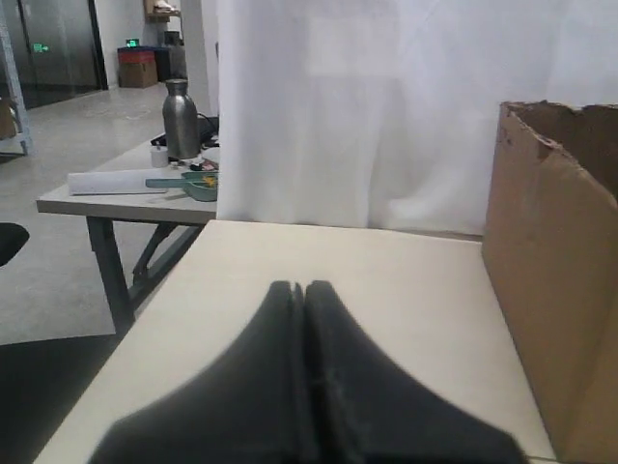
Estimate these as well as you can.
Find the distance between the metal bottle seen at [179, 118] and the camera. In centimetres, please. 94.4 cm
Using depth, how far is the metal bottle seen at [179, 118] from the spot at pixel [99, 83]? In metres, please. 4.422 m
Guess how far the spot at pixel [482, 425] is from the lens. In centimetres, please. 6.1 cm
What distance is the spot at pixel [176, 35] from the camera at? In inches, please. 208.7 in
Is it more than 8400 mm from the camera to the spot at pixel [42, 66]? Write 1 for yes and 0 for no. 0
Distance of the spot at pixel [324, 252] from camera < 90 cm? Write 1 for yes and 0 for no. 1
